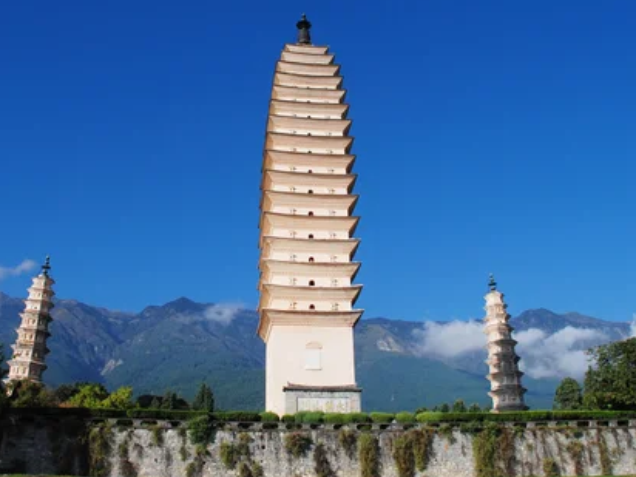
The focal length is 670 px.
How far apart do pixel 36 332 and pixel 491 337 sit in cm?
3371

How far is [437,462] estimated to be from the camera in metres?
28.6

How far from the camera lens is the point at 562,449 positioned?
29.2 metres

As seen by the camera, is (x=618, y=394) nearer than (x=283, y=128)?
Yes

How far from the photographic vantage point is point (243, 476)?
27.4 metres

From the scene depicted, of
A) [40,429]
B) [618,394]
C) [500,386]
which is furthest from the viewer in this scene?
[500,386]

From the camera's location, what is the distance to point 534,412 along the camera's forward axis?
29.7m

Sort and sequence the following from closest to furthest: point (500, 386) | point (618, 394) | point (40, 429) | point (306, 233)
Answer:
point (40, 429)
point (618, 394)
point (306, 233)
point (500, 386)

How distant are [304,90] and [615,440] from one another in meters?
26.9

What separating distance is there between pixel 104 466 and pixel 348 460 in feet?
32.5

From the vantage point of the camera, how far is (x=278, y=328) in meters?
36.4

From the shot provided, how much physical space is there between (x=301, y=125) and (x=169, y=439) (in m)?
22.0

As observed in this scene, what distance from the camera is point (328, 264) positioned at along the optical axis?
125 ft

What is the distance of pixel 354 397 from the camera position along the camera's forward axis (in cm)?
3466

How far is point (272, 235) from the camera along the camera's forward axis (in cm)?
3925

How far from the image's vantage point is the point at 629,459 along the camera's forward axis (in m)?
29.2

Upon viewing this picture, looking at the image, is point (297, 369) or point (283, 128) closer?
point (297, 369)

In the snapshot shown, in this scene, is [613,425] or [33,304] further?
[33,304]

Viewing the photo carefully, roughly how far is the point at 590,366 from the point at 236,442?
62.3ft

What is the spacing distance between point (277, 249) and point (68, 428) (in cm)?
1553

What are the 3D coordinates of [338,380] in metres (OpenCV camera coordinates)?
(1.09, 7.51, 35.80)

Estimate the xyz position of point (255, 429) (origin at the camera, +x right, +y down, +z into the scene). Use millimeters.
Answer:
(-2640, 8017, 28331)

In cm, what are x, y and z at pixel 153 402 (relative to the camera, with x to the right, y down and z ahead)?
(-1341, 1329, 5463)
